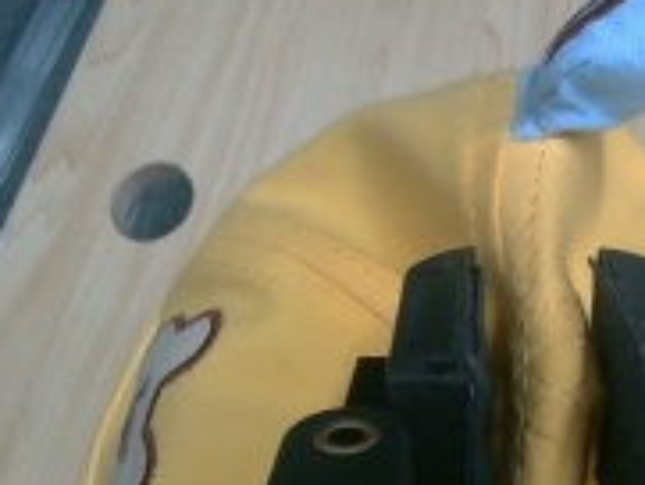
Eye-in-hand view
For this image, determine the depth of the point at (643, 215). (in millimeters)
Approximately 131 millimeters.

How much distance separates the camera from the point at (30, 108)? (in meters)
About 1.361 meters from the camera.

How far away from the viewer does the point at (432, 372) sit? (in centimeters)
Approximately 7.9 centimeters.

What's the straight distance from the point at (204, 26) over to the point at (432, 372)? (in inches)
The distance is about 18.2 inches.

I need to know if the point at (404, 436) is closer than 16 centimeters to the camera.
Yes.

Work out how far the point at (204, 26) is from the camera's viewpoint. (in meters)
About 0.509 meters from the camera.

